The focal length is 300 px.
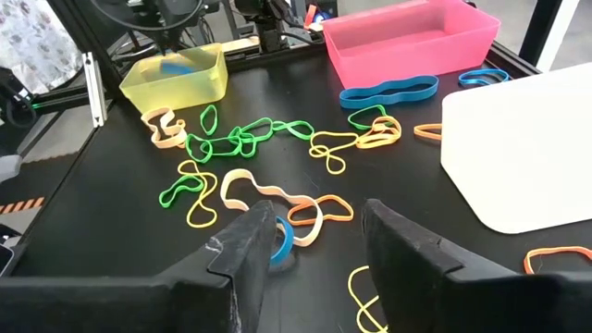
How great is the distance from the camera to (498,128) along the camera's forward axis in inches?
13.36

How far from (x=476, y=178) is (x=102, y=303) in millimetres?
351

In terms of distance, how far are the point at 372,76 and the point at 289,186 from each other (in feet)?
0.784

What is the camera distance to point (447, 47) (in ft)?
1.525

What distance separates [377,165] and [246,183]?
0.560 ft

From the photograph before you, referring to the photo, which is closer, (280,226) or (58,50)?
(280,226)

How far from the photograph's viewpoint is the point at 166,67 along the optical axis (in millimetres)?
632

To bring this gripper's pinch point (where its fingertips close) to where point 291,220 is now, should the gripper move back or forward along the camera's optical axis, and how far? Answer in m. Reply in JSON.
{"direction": "forward", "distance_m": 0.231}

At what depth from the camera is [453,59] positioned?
0.482 metres

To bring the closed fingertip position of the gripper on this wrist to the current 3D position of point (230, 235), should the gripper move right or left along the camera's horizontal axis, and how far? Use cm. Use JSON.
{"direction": "left", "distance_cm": 2.7}

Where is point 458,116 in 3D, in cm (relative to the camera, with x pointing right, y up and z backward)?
(16.3, 4.9, -29.8)

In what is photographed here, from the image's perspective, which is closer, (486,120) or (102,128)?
(486,120)

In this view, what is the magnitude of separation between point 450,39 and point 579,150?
23.1 centimetres

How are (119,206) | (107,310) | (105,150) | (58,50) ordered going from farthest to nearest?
1. (58,50)
2. (105,150)
3. (119,206)
4. (107,310)

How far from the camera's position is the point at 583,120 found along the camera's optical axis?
1.091 feet

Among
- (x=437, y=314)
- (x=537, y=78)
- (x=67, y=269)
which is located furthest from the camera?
(x=67, y=269)

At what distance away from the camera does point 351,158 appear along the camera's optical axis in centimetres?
39.6

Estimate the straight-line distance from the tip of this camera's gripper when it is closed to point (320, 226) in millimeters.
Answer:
224

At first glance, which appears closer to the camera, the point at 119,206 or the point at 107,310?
the point at 107,310

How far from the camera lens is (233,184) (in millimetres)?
400

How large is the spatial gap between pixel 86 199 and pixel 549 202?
0.571m

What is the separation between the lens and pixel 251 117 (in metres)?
0.511

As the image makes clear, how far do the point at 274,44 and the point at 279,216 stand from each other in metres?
0.430

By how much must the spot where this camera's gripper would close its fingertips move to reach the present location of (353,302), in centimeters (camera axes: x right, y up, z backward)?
(4.2, -10.3, -15.7)

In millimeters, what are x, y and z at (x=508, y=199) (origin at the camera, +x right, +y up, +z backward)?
(216, -35, -302)

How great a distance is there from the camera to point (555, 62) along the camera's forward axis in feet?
6.209

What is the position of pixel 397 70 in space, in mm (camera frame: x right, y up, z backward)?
(165, 152, -483)
